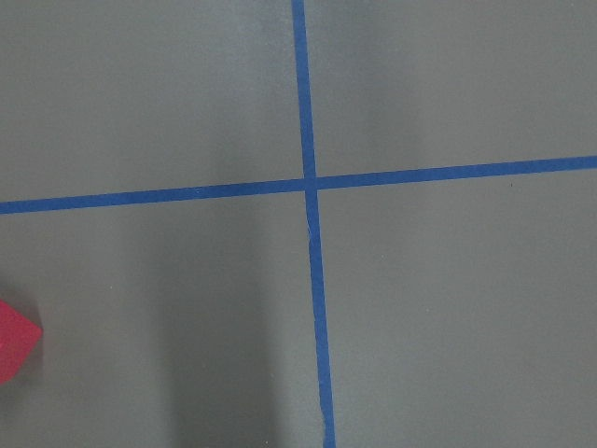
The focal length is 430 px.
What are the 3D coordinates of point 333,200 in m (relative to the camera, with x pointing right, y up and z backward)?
(0.029, 0.018, -0.355)

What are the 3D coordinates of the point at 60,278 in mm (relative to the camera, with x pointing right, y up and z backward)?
(-200, -47, -360)

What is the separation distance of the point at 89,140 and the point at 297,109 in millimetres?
177

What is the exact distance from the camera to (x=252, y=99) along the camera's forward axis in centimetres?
35.8

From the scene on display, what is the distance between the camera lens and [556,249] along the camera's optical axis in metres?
0.349

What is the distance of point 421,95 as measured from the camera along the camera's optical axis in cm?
35.4

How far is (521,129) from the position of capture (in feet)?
1.153

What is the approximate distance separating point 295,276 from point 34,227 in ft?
0.734

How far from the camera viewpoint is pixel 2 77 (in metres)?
0.365

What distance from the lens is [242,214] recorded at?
357 mm

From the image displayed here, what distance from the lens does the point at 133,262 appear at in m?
0.359

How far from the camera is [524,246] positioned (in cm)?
35.0

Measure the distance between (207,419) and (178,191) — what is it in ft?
0.622

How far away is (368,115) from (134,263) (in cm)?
23.0

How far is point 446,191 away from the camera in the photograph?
352 mm

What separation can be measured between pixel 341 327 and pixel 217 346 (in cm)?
10.4

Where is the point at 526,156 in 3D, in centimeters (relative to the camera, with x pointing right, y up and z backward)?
(18.6, 5.4, -35.1)

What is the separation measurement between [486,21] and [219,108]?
232mm
